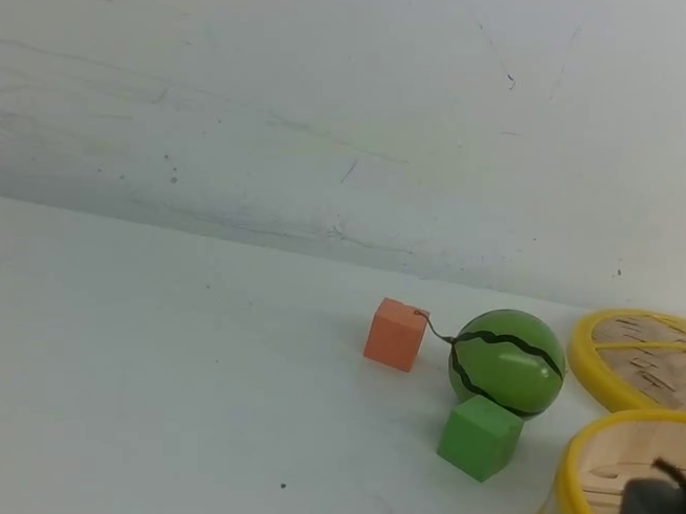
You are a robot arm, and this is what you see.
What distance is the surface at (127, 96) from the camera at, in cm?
76.8 centimetres
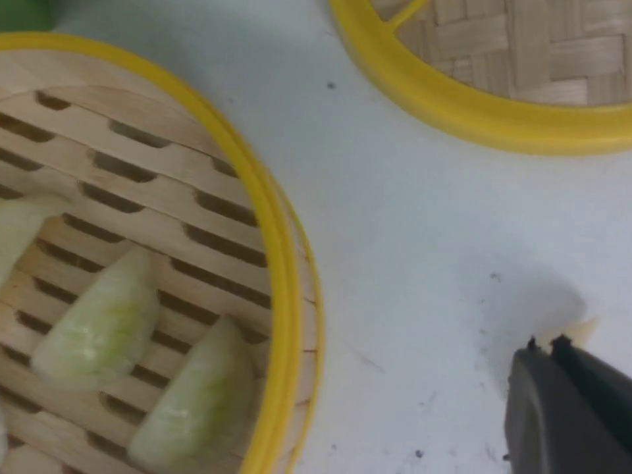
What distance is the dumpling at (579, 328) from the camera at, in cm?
24.3 centimetres
